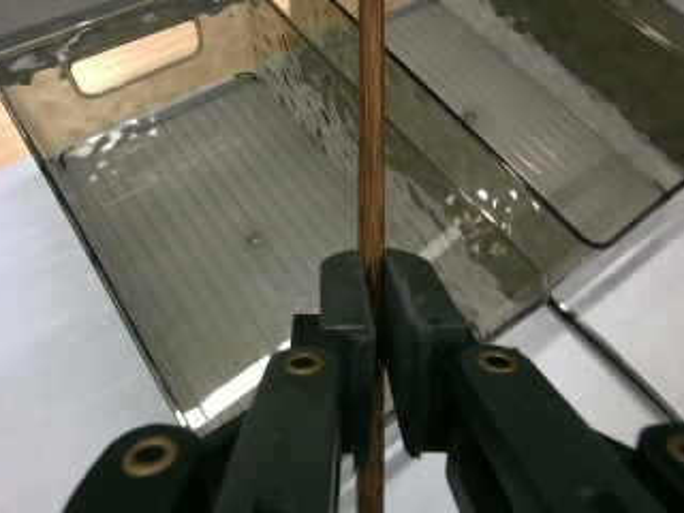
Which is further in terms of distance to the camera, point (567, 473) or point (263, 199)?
point (263, 199)

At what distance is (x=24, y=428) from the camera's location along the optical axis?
0.736 feet

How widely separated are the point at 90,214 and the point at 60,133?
6.2 centimetres

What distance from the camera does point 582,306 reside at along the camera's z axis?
280 mm

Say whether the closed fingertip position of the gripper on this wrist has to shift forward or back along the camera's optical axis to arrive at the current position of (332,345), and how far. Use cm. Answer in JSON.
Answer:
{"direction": "back", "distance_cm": 3.8}

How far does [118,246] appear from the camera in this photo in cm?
27.2

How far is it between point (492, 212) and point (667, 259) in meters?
0.142

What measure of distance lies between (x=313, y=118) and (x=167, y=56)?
103mm

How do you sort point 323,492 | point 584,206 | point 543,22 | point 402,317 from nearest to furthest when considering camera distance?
point 323,492 → point 402,317 → point 584,206 → point 543,22

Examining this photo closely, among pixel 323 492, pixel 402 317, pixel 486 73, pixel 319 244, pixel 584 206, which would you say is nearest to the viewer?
pixel 323 492

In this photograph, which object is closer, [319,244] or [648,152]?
[319,244]

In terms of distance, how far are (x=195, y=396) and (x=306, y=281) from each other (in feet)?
0.285

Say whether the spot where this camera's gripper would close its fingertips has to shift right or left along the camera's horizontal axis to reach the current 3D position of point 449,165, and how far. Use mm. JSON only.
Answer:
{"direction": "right", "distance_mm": 52}

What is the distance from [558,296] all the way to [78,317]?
27.8cm

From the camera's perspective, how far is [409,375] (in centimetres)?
8.0

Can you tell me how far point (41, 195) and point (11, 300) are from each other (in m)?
0.070

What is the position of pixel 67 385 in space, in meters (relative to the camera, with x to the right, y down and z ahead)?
(-0.142, 0.067, 0.235)

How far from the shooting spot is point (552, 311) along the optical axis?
27.8 centimetres

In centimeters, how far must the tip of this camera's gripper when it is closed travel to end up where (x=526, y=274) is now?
11.7

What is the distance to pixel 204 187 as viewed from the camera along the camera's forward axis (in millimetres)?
296

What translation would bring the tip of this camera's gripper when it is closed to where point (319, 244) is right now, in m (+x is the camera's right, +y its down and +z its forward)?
(-0.021, -0.015, 0.170)

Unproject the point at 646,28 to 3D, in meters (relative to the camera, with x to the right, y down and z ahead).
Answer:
(0.198, -0.148, 0.303)

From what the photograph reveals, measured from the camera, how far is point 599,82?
0.327 metres

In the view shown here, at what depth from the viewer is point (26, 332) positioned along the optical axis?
0.246 meters

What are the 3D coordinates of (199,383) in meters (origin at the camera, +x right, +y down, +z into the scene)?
(-0.074, 0.066, 0.240)

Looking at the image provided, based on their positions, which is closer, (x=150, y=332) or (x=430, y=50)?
(x=150, y=332)

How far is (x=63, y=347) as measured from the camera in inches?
9.61
